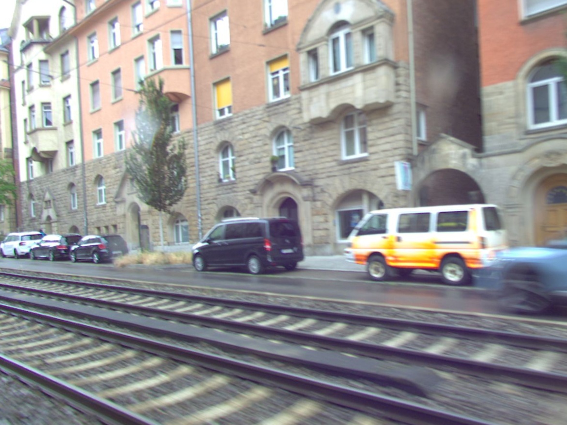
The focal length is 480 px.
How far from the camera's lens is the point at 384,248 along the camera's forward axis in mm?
12918

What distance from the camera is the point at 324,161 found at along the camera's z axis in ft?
67.1

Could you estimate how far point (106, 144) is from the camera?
34313mm

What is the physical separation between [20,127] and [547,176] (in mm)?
44876

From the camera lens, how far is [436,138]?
16.8 meters

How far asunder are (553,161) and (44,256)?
27276 millimetres

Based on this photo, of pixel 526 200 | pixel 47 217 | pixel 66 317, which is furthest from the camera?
pixel 47 217

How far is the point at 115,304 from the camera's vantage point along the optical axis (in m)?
10.6

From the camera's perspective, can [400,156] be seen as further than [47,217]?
No

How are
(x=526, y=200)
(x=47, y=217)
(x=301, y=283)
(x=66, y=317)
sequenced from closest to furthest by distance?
(x=66, y=317) → (x=301, y=283) → (x=526, y=200) → (x=47, y=217)

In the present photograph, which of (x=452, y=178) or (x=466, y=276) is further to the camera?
(x=452, y=178)

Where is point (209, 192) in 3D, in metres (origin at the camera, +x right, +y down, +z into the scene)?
(-3.86, -1.02, 26.13)

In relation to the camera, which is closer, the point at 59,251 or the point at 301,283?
the point at 301,283

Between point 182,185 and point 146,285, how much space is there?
9.69 metres

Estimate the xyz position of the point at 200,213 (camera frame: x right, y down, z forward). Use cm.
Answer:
(-443, 8, 2669)

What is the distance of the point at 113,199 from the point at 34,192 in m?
14.8

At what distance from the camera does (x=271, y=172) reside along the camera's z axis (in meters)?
23.0

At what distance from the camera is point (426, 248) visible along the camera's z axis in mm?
12022

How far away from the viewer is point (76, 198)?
37732 millimetres

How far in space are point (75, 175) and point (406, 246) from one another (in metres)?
31.6

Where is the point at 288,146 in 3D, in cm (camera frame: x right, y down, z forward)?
(30, -295, 2254)

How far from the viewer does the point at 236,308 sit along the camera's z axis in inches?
386

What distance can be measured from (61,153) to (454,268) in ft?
117
